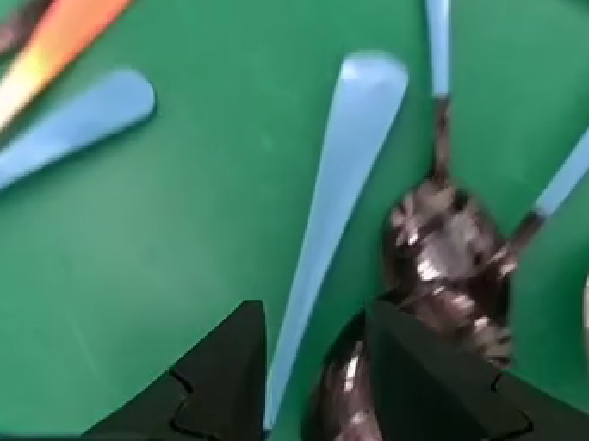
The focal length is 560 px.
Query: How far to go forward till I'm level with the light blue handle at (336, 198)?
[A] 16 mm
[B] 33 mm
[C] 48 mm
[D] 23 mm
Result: C
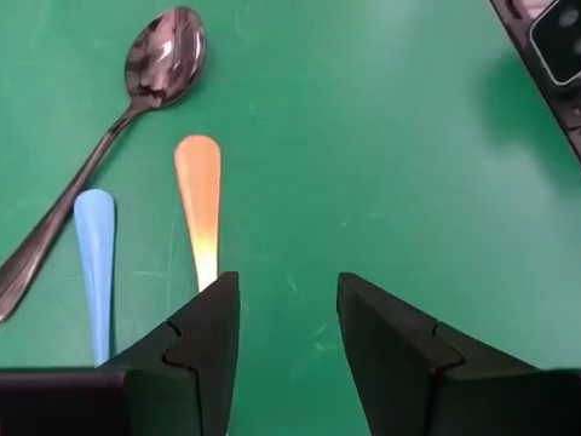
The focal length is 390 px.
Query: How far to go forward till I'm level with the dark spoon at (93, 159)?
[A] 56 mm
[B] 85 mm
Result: B
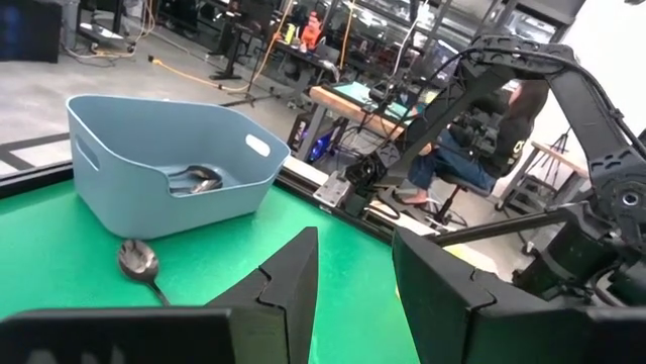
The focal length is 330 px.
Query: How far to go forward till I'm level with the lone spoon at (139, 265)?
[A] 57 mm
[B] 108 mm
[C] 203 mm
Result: C
